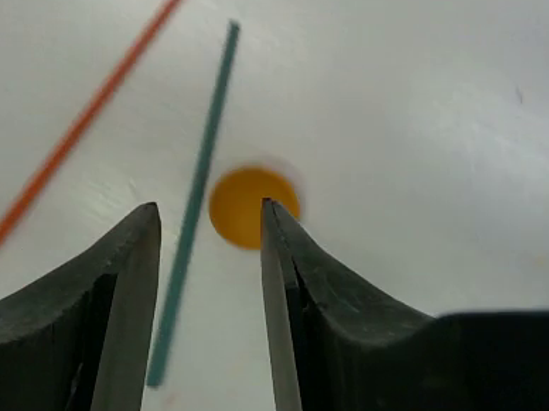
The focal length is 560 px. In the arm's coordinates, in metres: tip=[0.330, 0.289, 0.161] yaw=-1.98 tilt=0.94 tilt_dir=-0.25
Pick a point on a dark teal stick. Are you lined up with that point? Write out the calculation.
Dark teal stick: pixel (203, 165)
Going straight down, the gripper lands at: (277, 192)
Error right in the picture ≈ -0.038 m
Error up in the picture ≈ 0.013 m
Picture right, in the arm's axes = (cos(yaw), sin(yaw)) = (cos(-1.98), sin(-1.98)) = (-0.398, -0.917)
Picture up, in the arm's axes = (-sin(yaw), cos(yaw)) = (0.917, -0.398)
Move = error right × picture right + error up × picture up = -0.038 × (-0.398, -0.917) + 0.013 × (0.917, -0.398) = (0.027, 0.030) m
New position = tip + move = (0.330, 0.289) + (0.027, 0.030) = (0.357, 0.319) m
Distance to move = √(0.027² + 0.030²) = 0.040 m
Lined up (within 0.02 m)? 0.040 ≥ 0.02, so no
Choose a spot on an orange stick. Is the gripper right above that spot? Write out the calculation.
Orange stick: pixel (79, 126)
Going straight down, the gripper lands at: (277, 192)
Error right in the picture ≈ -0.105 m
Error up in the picture ≈ 0.035 m
Picture right, in the arm's axes = (cos(yaw), sin(yaw)) = (cos(-1.98), sin(-1.98)) = (-0.398, -0.917)
Picture up, in the arm's axes = (-sin(yaw), cos(yaw)) = (0.917, -0.398)
Move = error right × picture right + error up × picture up = -0.105 × (-0.398, -0.917) + 0.035 × (0.917, -0.398) = (0.074, 0.082) m
New position = tip + move = (0.330, 0.289) + (0.074, 0.082) = (0.404, 0.371) m
Distance to move = √(0.074² + 0.082²) = 0.110 m
Lined up (within 0.02 m)? 0.110 ≥ 0.02, so no
